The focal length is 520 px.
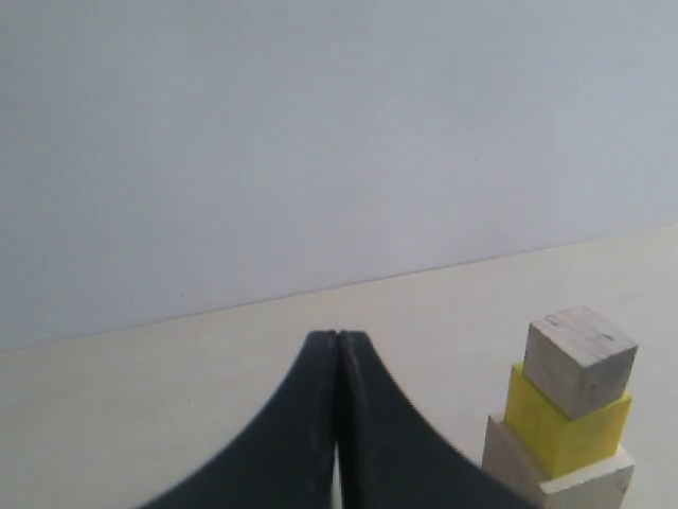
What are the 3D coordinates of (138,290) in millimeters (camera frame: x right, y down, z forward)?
(-248, 74, 653)

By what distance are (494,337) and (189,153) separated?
419 millimetres

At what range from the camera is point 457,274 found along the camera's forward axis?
0.750 metres

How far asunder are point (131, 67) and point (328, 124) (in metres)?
0.218

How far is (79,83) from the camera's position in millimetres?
524

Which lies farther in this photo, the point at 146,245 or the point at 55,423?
the point at 146,245

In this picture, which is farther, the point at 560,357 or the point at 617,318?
the point at 617,318

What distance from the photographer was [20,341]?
2.117 feet

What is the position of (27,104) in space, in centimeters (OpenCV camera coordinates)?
(-30.6, -12.5, 52.1)

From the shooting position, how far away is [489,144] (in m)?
0.686

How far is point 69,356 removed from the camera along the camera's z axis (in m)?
0.632

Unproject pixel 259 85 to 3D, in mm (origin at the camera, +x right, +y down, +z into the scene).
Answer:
(-85, -158, 570)

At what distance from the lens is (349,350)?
0.104m

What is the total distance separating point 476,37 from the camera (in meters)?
0.609

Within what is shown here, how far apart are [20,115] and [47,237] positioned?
0.140 meters

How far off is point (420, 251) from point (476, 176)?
13.0 cm

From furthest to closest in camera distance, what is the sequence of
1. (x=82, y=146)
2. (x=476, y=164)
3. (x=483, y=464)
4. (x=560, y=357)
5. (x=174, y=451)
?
(x=476, y=164) → (x=82, y=146) → (x=174, y=451) → (x=483, y=464) → (x=560, y=357)

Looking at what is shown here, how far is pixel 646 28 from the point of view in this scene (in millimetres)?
663

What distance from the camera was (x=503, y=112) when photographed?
2.192 feet

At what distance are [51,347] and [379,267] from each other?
43.1cm

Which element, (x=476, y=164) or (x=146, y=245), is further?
(x=476, y=164)

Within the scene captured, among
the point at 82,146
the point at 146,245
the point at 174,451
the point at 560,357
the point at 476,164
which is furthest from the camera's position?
the point at 476,164

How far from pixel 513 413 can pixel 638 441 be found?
0.180 m
